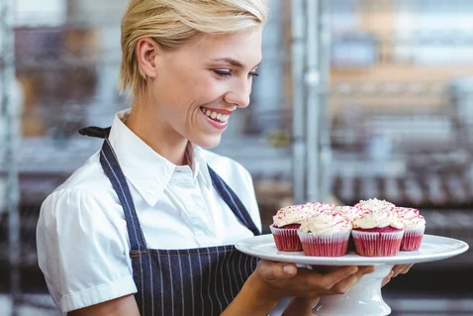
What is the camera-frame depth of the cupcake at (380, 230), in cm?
170.8
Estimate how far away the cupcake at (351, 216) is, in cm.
178.5
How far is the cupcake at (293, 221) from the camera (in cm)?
174.6
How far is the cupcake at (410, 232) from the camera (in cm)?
171.7
